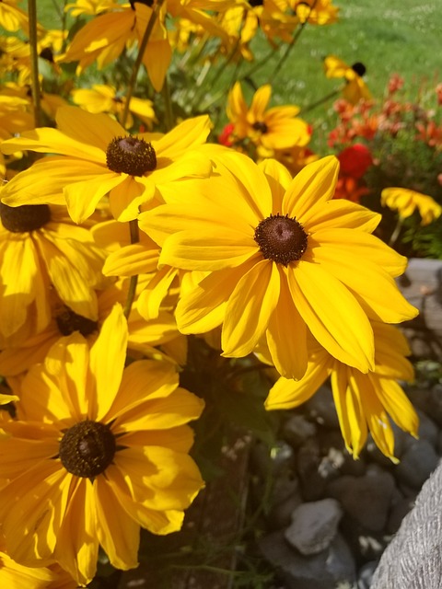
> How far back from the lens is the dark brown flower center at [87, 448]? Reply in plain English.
The distance between the lens and the dark brown flower center at [87, 448] is 37.2 cm.
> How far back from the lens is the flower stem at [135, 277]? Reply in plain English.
The distance between the lens and the flower stem at [135, 277] is 38.6 cm.
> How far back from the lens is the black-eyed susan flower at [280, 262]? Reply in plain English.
The distance between the lens and the black-eyed susan flower at [280, 262] is 33.9 cm.
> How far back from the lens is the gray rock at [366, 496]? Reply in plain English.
The distance between the lens and the gray rock at [366, 496] is 61.3 cm.
